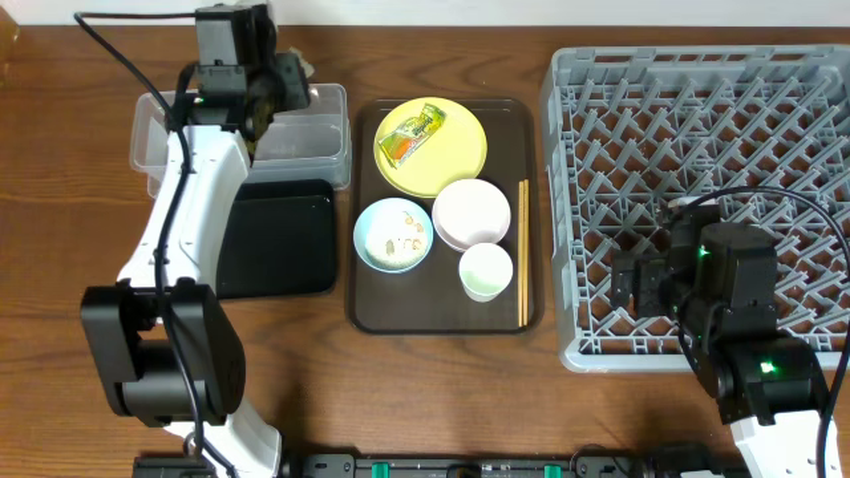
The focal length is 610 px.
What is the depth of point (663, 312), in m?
0.666
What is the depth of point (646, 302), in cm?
66.1
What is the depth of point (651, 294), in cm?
65.7
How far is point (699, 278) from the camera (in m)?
0.555
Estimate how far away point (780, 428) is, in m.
0.468
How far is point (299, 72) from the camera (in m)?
0.726
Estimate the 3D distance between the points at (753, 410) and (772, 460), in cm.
3.8
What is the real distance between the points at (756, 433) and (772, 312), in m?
0.111
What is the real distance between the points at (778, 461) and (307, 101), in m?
0.603
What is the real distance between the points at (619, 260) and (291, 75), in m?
0.439
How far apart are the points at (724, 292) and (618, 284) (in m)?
0.150
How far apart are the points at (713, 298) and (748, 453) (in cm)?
13.2
